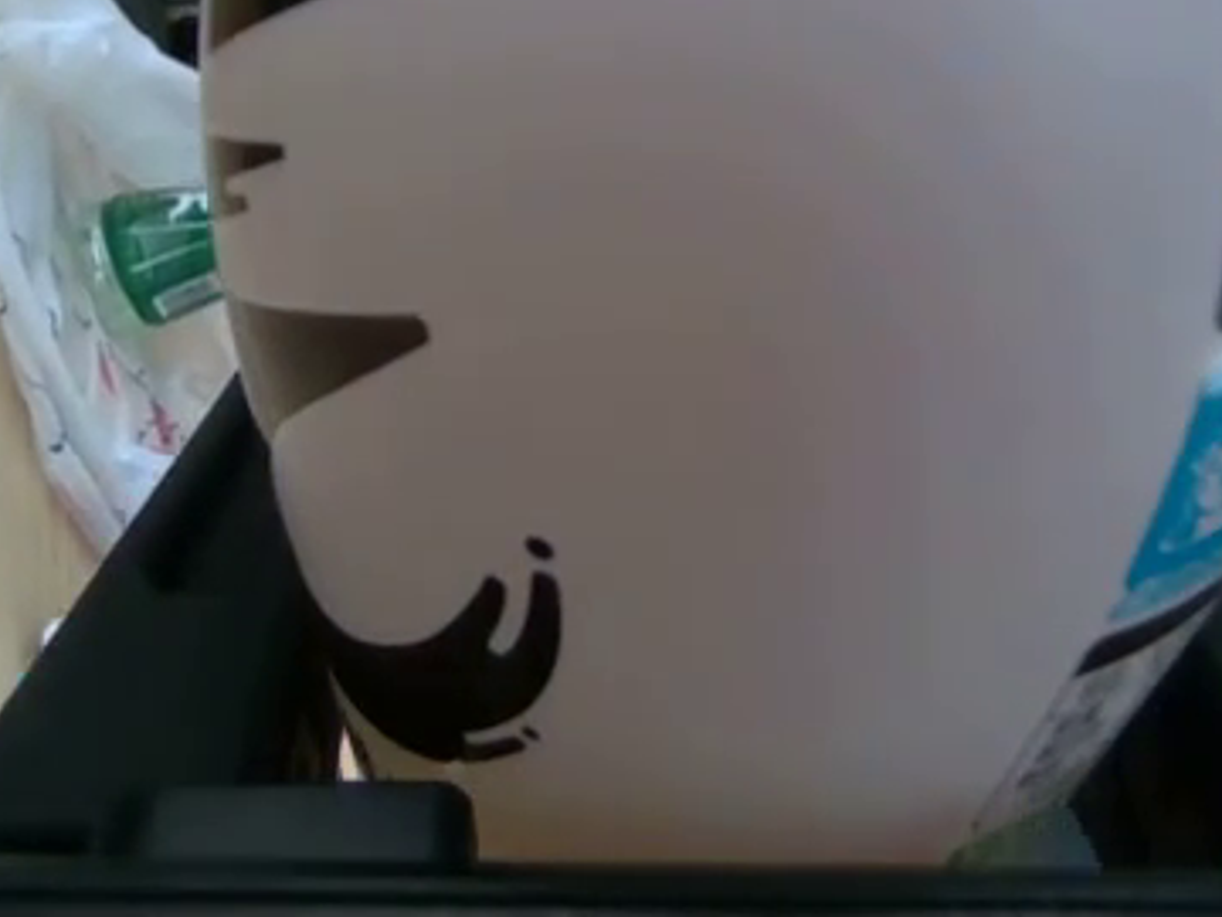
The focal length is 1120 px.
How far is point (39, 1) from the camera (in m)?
0.47
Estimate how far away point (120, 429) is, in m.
0.50
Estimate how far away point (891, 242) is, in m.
0.06
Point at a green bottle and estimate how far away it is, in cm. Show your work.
Position in the image: (151, 225)
Edges: (145, 190), (165, 321)
Apparent span = sqrt((165 - 145)^2 + (321 - 190)^2) = 133 px
True span ≈ 6.6 cm
Distance from the camera = focal length * true span / apparent span = 1120 * 6.6 / 133 = 55.6 cm
